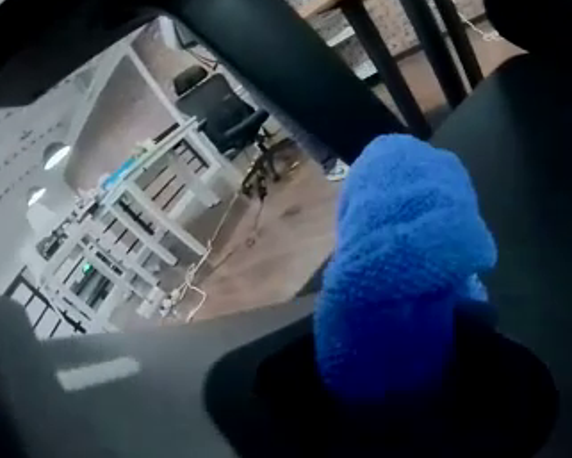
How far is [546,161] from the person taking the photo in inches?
3.53

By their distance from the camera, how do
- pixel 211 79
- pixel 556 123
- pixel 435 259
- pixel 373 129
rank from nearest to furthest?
pixel 435 259
pixel 556 123
pixel 373 129
pixel 211 79

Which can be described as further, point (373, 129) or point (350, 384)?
point (373, 129)

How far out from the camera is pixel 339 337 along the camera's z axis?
0.077 metres

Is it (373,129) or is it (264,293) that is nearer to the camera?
(373,129)

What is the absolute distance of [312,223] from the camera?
4.464ft

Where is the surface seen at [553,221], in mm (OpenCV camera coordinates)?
(105, 4, 75)

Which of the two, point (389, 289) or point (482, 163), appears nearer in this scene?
point (389, 289)

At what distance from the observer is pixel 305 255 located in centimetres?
123.2

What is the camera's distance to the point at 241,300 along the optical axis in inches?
53.72

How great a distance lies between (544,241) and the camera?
2.94 inches

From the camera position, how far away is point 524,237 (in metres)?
0.082

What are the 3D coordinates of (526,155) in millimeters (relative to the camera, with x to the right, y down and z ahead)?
(126, -34, 101)

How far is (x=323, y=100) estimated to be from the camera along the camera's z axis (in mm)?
165

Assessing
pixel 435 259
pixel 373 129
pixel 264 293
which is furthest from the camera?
pixel 264 293

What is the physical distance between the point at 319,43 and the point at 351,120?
5.7 centimetres

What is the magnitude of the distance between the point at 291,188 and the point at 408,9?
1499 mm

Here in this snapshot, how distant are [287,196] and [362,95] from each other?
63.18 inches

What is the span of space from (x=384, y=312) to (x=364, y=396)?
0.099 ft

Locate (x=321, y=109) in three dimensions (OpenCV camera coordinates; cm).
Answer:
(2.0, -7.8, 16.7)

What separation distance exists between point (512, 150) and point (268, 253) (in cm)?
138.7

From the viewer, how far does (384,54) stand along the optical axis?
70.1 centimetres

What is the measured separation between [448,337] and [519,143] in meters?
0.124
